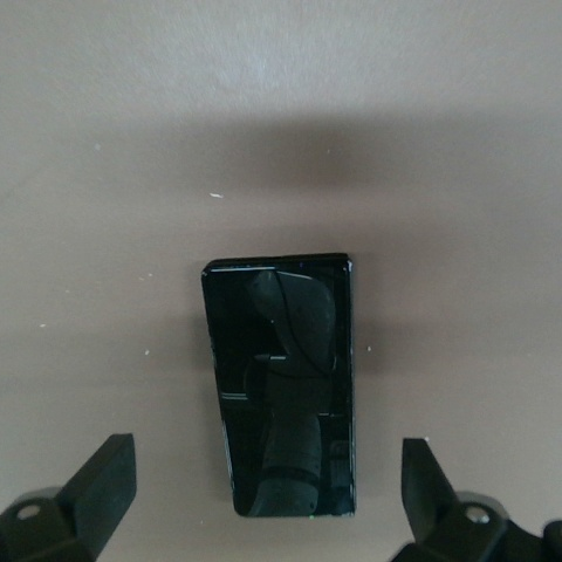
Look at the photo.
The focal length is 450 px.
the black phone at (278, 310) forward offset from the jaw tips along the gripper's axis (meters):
0.057
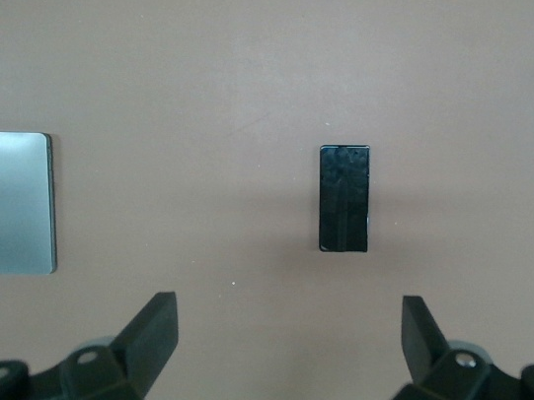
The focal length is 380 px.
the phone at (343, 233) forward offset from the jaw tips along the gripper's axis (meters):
0.385
